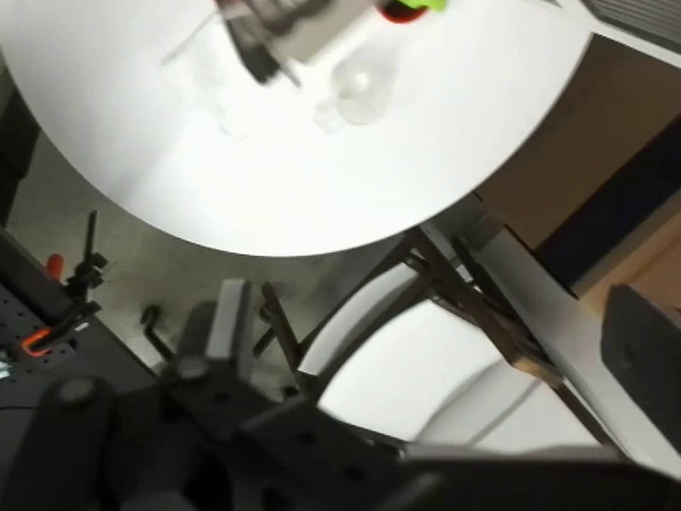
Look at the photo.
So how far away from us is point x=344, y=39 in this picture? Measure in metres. 0.97 metres
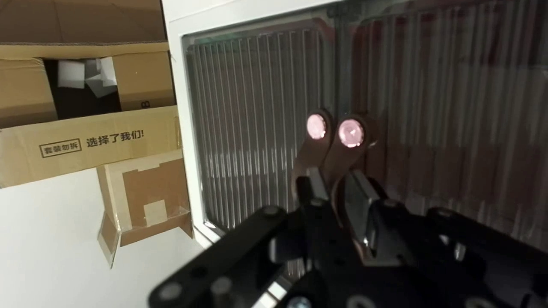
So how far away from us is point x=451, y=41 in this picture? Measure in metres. 0.13 metres
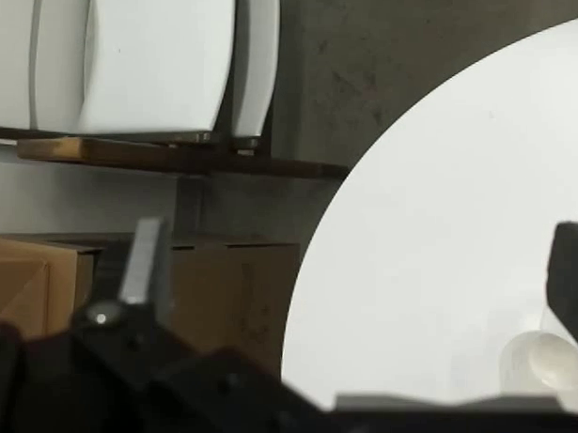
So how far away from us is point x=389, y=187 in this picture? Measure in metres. 0.92 metres
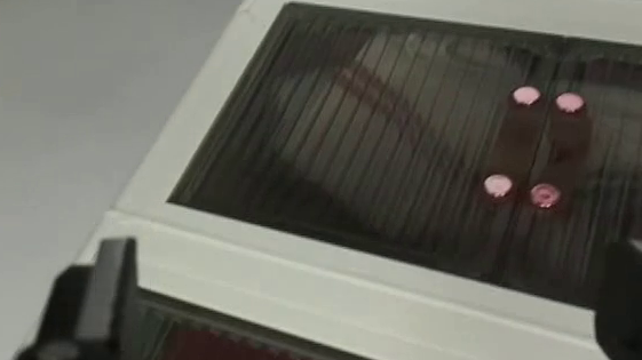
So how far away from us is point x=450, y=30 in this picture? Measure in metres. 0.59 metres
